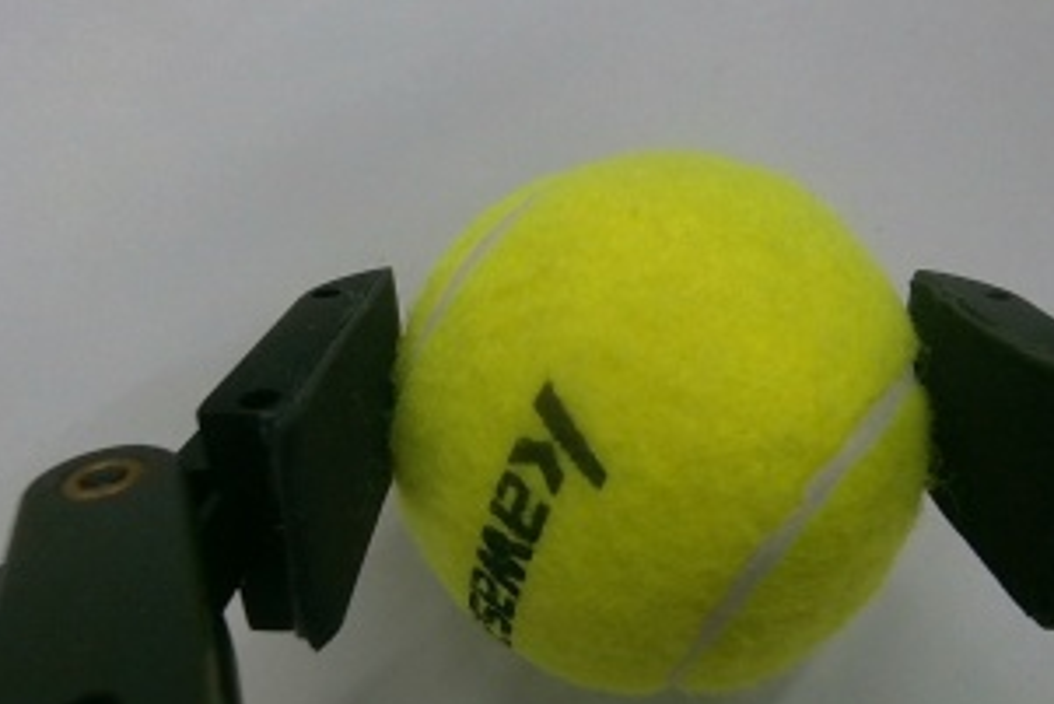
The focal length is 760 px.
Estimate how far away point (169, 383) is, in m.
0.128
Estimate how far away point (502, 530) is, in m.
0.067
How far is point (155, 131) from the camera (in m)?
0.148
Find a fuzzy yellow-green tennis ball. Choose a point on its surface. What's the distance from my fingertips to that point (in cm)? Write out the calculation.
Where the fingertips would meet: pixel (635, 356), depth ~ 10.8 cm
Fuzzy yellow-green tennis ball: pixel (660, 436), depth ~ 6.1 cm
Ahead = object depth - fingertip depth = 6.1 - 10.8 = -4.7 cm
Right of the fingertips ~ 0.0 cm
Down from the fingertips ~ 0.8 cm
Total distance = sqrt(ahead**2 + right**2 + down**2) = sqrt((-4.7)**2 + 0.0**2 + 0.8**2) = 4.8 cm
